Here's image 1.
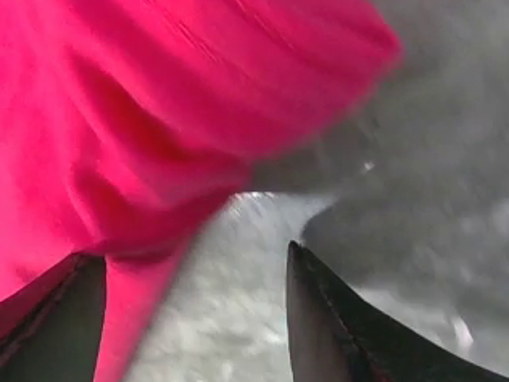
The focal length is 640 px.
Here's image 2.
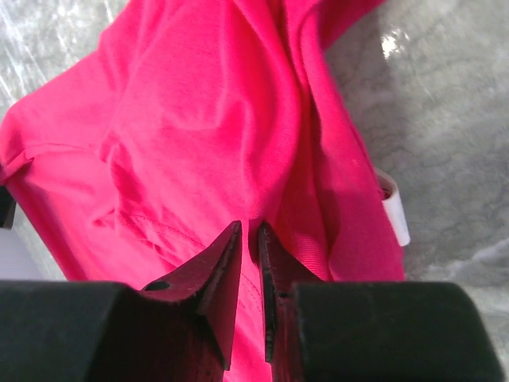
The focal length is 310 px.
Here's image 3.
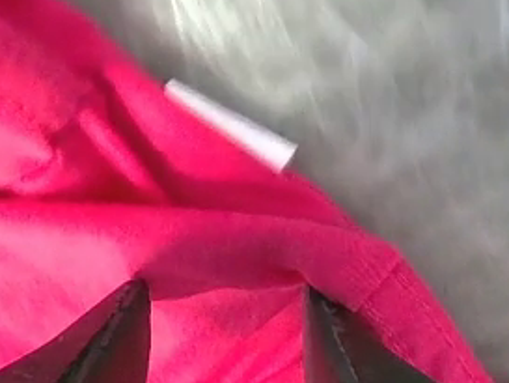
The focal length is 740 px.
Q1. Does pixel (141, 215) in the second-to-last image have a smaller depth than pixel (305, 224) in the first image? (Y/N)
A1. N

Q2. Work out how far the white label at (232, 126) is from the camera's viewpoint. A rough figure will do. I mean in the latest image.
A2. 13 cm

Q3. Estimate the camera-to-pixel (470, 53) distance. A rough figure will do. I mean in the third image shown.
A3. 12 cm

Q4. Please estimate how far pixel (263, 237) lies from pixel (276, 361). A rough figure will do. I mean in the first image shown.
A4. 4 cm

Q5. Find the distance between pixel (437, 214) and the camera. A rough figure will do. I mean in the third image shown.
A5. 13 cm

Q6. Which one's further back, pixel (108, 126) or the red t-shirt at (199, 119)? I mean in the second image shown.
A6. pixel (108, 126)

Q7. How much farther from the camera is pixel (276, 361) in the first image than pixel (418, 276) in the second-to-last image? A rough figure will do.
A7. 5 cm

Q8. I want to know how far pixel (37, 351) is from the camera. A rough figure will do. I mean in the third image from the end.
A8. 9 cm

